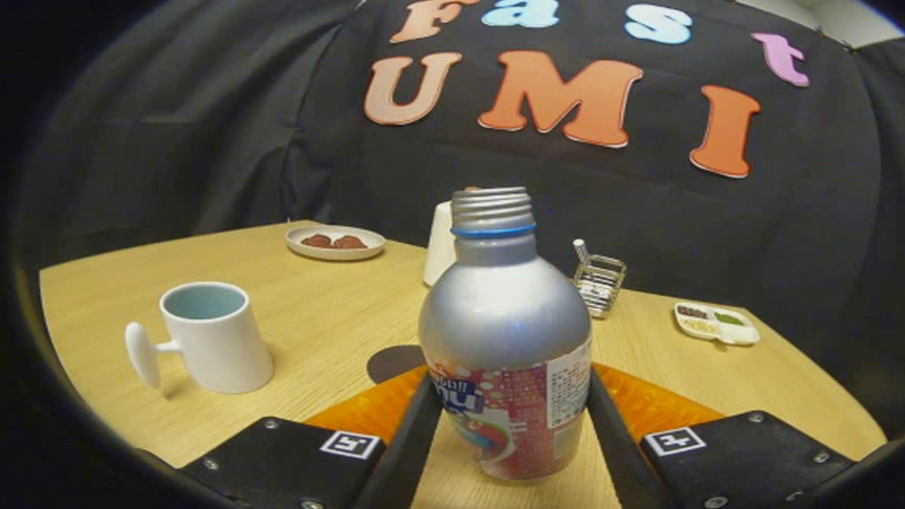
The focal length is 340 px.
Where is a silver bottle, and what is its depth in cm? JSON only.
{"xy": [506, 341], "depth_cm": 10.0}
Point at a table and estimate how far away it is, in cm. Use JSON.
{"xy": [315, 321], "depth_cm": 35.4}
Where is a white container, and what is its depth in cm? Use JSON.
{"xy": [439, 244], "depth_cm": 53.5}
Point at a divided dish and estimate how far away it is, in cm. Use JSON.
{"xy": [716, 323], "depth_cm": 53.8}
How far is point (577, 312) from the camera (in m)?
0.112
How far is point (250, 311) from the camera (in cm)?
21.3
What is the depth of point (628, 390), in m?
0.114
